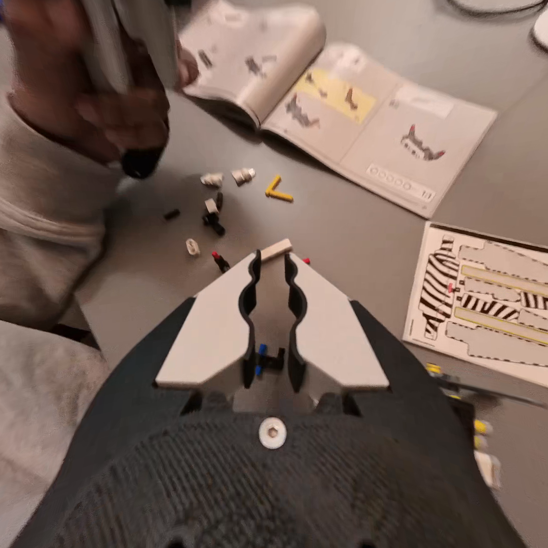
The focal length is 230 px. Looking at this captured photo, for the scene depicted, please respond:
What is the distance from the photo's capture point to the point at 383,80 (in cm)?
23.4

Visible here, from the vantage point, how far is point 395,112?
22.7cm

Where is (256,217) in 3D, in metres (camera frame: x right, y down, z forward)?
(-0.017, -0.054, 0.223)

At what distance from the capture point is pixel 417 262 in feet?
0.632

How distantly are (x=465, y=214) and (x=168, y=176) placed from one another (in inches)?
11.37

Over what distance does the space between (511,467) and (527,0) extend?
17.31 inches

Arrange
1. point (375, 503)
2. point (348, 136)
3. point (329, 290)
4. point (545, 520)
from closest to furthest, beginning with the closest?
point (375, 503) < point (329, 290) < point (545, 520) < point (348, 136)

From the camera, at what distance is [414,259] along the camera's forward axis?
0.635 ft

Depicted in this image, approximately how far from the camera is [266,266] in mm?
210

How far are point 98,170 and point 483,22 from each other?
41.2cm

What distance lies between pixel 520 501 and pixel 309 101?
351 millimetres

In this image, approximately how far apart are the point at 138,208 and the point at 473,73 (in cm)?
36.8

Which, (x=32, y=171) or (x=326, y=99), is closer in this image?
(x=32, y=171)

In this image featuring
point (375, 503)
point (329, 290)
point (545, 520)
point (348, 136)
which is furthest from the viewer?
point (348, 136)

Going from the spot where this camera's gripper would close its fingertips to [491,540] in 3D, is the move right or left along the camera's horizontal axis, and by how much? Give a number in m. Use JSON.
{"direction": "right", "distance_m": 0.036}

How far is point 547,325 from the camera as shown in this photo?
6.65 inches

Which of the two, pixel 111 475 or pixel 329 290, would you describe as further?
pixel 329 290

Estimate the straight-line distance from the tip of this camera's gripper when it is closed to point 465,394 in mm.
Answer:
171

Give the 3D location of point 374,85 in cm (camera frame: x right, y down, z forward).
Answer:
(10.2, -19.1, 23.3)

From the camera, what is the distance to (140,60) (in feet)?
0.498

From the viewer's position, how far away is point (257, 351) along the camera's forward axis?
19.2 centimetres

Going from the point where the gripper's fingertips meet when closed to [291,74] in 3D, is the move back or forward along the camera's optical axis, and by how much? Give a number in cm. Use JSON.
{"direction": "forward", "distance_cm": 8.5}

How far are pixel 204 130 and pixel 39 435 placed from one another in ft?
0.999

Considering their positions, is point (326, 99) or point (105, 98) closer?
point (105, 98)

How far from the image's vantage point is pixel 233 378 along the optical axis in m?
0.069

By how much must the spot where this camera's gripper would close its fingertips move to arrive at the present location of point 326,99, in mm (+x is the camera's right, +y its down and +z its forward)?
(52, -160, 76)

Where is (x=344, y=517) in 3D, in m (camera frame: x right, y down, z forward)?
(0.012, 0.041, 0.039)
